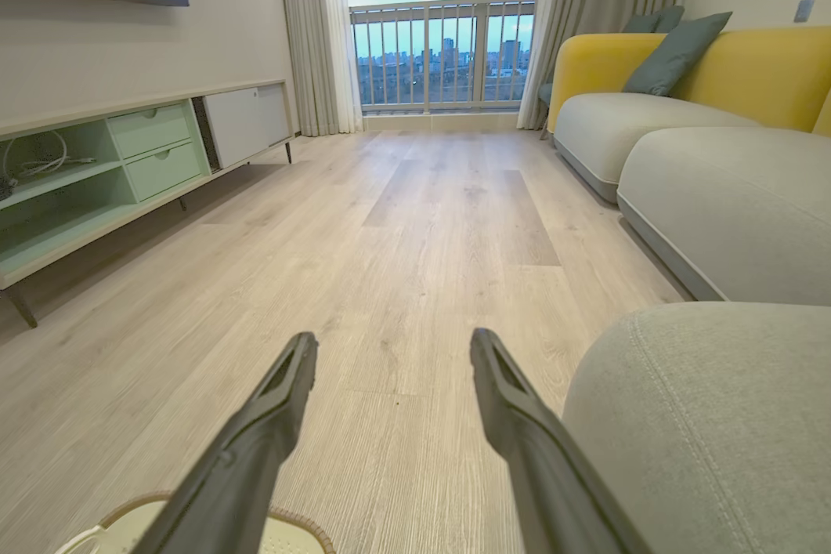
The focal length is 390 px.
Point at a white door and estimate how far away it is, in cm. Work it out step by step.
Location: (247, 124)
Edges: (230, 92), (243, 158)
Apparent span = sqrt((243 - 230)^2 + (158 - 92)^2) = 67 px
Real span: about 32.5 cm
Distance = focal length * real span / apparent span = 390 * 32.5 / 67 = 189.2 cm
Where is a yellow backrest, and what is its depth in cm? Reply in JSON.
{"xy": [767, 69], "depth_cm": 151.0}
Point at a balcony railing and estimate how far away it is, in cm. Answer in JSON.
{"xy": [438, 69], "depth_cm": 363.6}
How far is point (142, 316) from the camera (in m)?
1.137
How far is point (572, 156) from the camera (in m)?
2.116
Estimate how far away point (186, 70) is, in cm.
211.3
